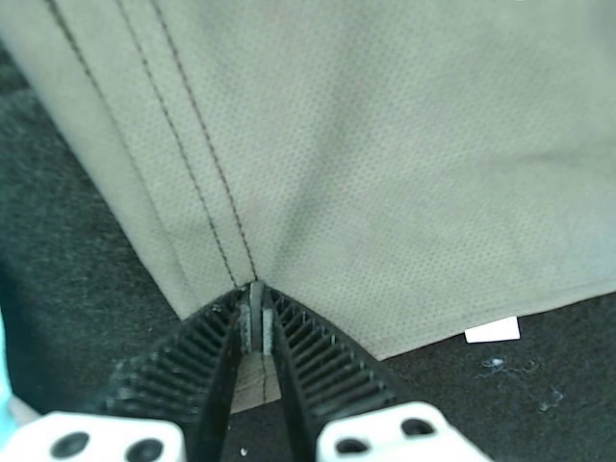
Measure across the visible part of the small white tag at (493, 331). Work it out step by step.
Physical size ≈ 2.0 cm
Opposite edges: (465, 336), (518, 327)
Size in the image = √((518 − 465)² + (336 − 327)²) = 54 px
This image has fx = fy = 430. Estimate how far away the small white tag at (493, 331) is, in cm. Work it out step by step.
Depth = focal length × physical size / size in the image = 430 × 2.0 / 54 = 15.9 cm
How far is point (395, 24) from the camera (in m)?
0.128
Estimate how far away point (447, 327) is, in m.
0.151
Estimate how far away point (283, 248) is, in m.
0.143
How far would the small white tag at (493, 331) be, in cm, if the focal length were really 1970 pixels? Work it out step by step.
Depth = focal length × physical size / size in the image = 1970 × 2.0 / 54 = 73.0 cm
